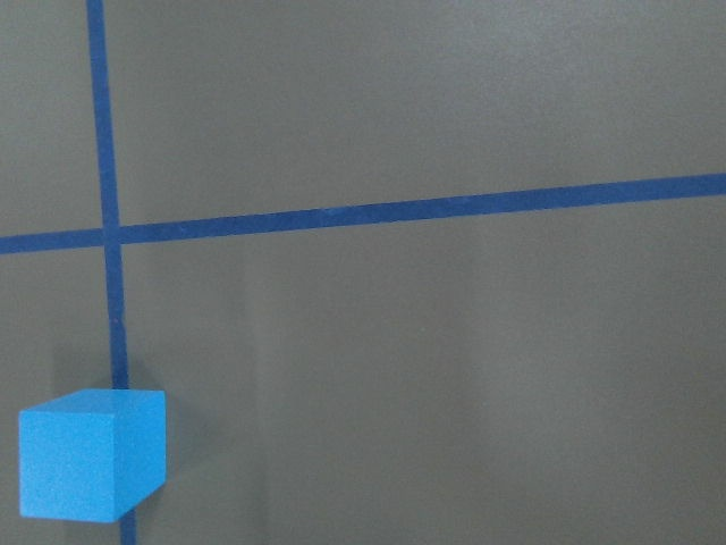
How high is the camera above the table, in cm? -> It's 26.7 cm up.
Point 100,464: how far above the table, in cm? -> Its height is 5.0 cm.
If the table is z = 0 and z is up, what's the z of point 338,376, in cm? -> It's 0.0 cm up.
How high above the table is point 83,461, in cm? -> Its height is 5.0 cm.
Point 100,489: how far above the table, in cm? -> Its height is 5.0 cm.
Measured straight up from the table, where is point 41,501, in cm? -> Its height is 5.0 cm.
